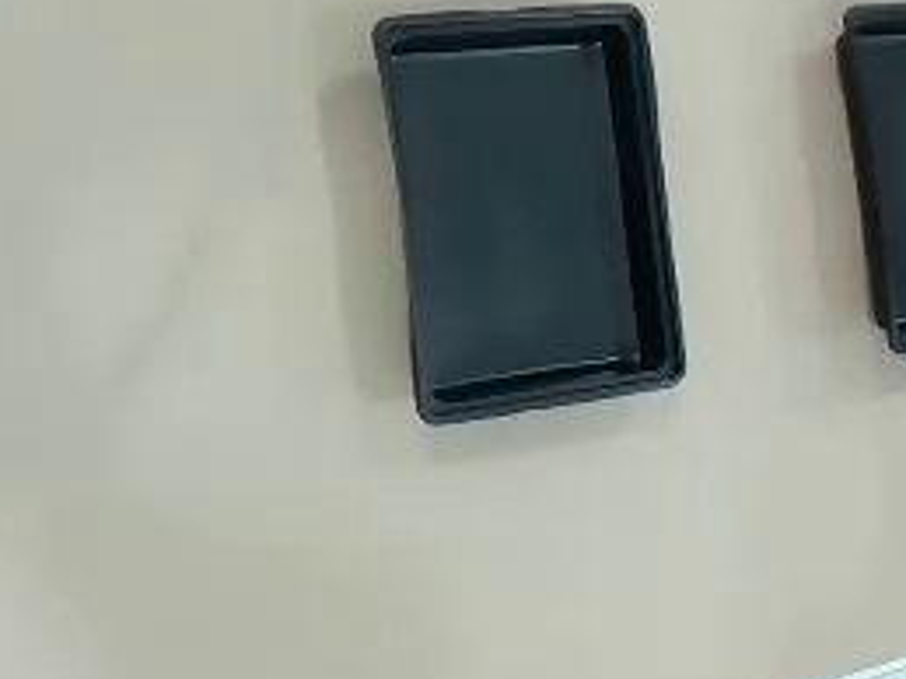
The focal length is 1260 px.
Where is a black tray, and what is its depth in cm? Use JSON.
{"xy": [522, 120], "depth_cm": 61.3}
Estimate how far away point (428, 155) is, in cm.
60.1
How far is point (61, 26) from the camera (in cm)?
55.0
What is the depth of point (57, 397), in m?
0.56
